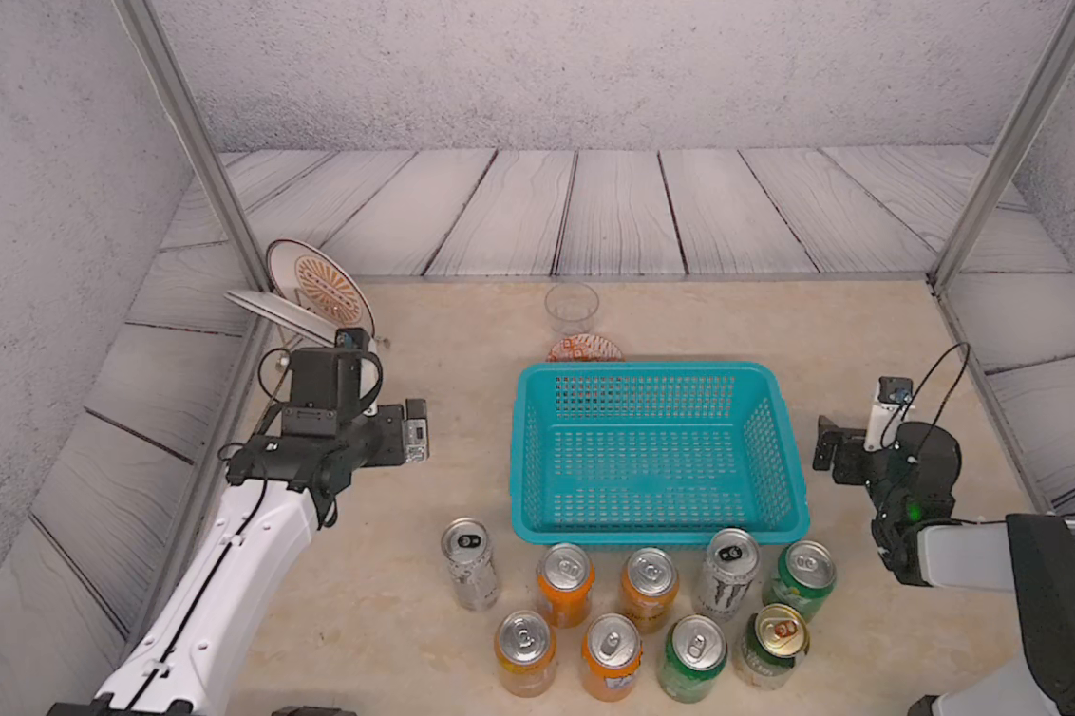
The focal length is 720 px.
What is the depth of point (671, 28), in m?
0.940
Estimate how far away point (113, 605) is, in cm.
86.5
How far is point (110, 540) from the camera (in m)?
0.857
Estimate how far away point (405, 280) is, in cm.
126.5
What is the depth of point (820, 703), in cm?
80.7
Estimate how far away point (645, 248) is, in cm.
122.7
